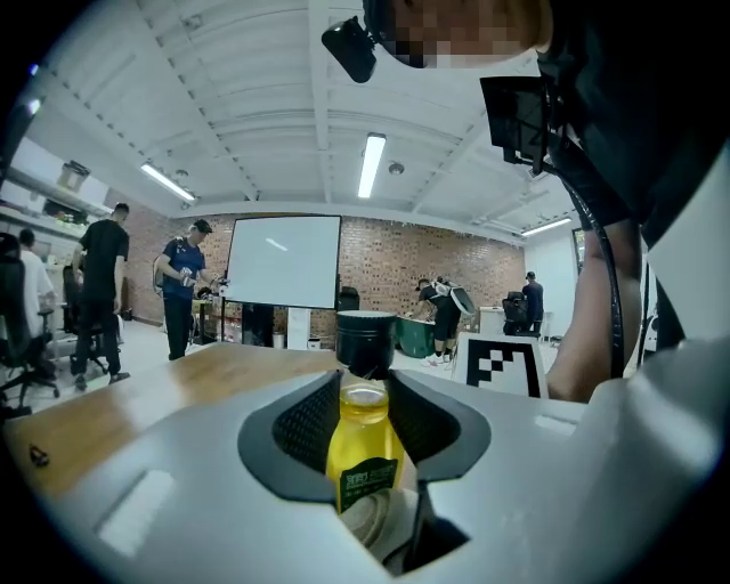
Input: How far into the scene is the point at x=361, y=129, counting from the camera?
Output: It's about 1.670 m away.
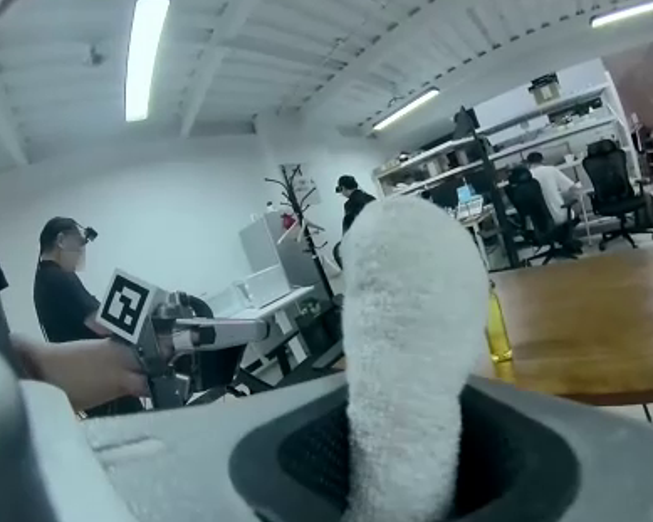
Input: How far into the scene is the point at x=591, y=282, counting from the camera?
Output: It's about 0.427 m away.
